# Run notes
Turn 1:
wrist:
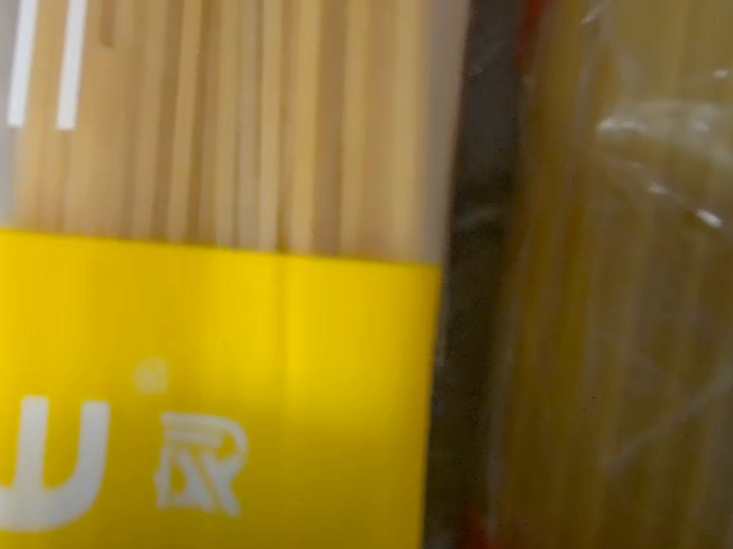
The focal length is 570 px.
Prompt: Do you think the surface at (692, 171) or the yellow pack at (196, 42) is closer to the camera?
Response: The yellow pack at (196, 42)

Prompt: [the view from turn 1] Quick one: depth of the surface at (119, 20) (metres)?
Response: 0.055 m

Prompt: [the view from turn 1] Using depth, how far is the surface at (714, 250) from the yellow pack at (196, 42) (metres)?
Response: 0.078 m

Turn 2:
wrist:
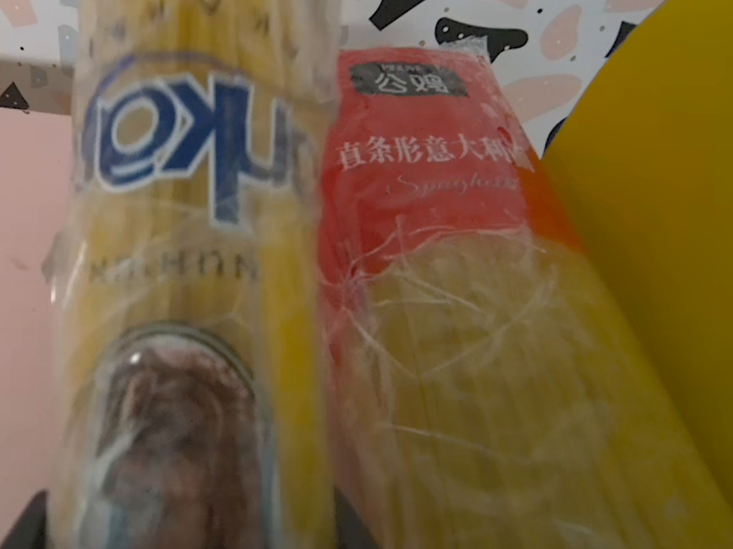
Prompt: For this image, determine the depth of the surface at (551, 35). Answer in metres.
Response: 0.406 m

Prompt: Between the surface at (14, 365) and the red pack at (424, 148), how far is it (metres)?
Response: 0.139 m

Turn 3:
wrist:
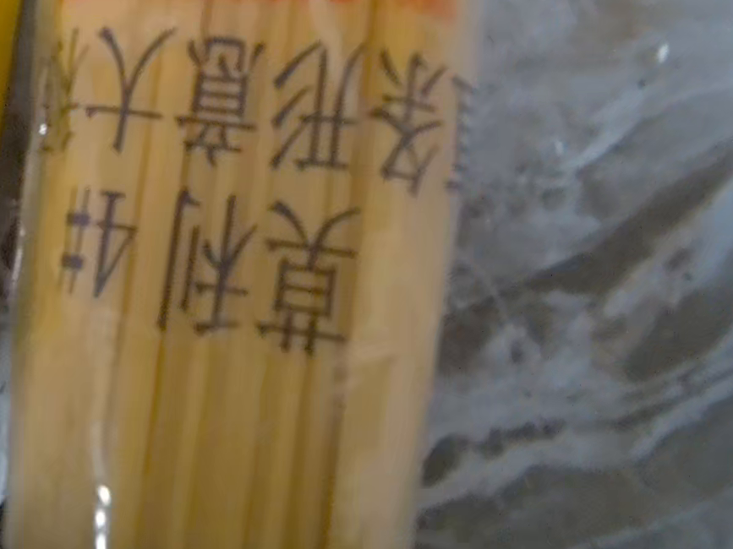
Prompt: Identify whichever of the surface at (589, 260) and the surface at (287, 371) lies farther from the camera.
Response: The surface at (589, 260)

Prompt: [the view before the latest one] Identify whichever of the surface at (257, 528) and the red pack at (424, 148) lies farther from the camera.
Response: The red pack at (424, 148)

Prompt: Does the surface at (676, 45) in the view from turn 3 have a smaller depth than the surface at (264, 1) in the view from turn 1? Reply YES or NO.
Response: NO

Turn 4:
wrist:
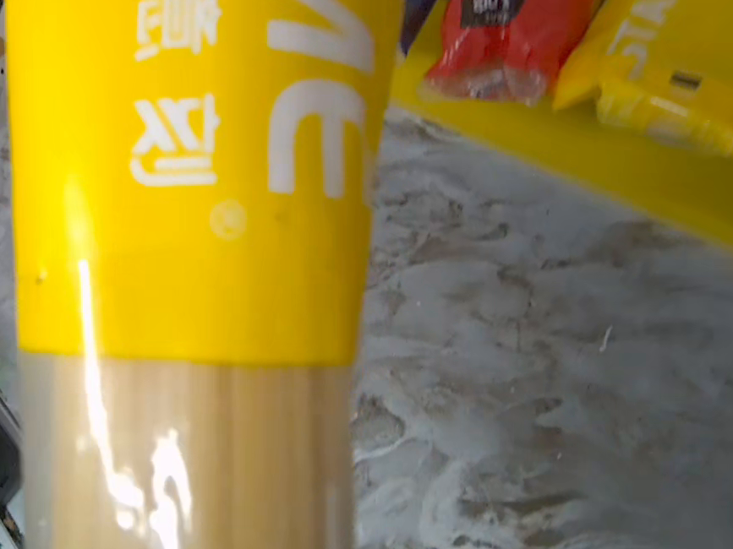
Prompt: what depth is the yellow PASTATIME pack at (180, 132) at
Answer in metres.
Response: 0.056 m

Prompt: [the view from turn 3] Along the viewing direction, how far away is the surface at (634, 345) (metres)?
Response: 0.115 m

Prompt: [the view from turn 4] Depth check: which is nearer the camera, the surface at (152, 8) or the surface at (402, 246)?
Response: The surface at (152, 8)

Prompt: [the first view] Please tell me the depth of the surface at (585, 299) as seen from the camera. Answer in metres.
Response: 0.105 m

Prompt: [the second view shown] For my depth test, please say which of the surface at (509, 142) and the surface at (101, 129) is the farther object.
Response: The surface at (509, 142)

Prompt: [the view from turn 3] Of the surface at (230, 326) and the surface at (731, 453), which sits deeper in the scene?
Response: The surface at (731, 453)

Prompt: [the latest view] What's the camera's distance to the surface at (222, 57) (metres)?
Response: 0.058 m

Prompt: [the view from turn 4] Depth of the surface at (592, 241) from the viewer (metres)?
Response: 0.457 m

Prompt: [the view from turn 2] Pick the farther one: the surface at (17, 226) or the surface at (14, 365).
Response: The surface at (17, 226)

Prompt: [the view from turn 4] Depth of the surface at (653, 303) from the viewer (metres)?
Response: 0.436 m

